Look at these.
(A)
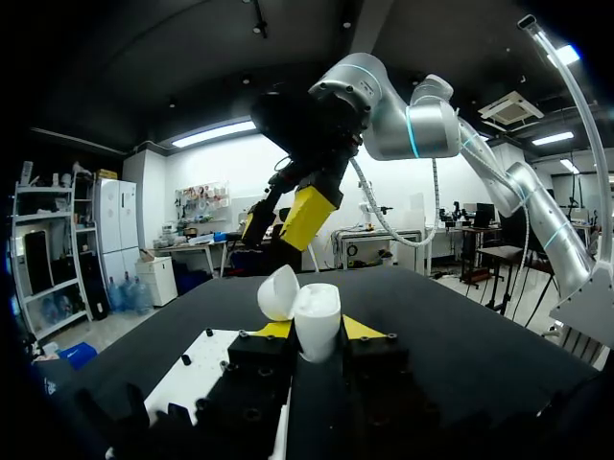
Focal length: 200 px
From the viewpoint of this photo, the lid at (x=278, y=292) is 0.4 feet away.
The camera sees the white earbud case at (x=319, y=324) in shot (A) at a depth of 0.3 feet.
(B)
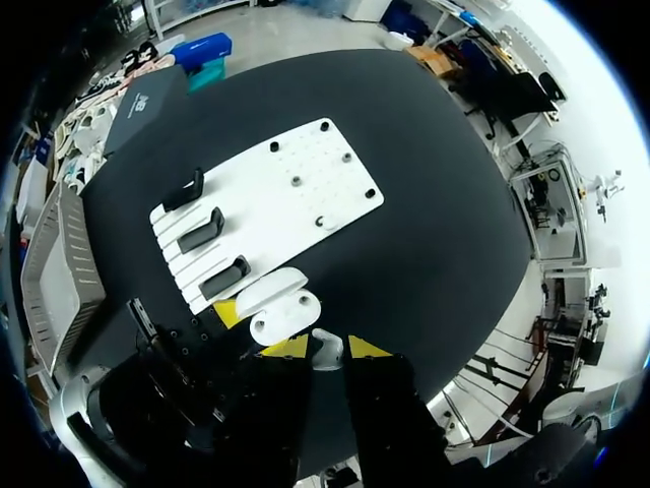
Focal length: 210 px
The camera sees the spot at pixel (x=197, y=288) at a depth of 0.8 feet.
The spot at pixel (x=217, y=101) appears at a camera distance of 0.8 feet.
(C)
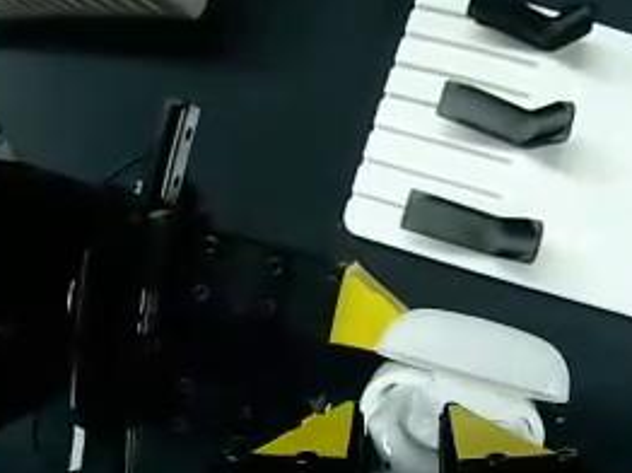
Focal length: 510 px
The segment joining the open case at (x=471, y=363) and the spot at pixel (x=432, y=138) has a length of 0.6 feet.
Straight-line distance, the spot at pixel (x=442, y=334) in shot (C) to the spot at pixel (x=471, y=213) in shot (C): 0.4 feet.
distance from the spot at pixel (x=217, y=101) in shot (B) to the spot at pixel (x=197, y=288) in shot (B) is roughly 1.0 feet
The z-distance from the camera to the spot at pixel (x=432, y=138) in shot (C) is 0.9 feet.
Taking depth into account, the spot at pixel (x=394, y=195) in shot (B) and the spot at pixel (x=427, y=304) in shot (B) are 0.6 feet apart.
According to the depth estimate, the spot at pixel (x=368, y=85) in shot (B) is 1.0 feet from the camera.
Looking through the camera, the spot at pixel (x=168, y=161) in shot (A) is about 9.5 feet away.
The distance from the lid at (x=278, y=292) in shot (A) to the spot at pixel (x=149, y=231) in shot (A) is 12.4 feet.
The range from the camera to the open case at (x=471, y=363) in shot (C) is 0.4 feet.
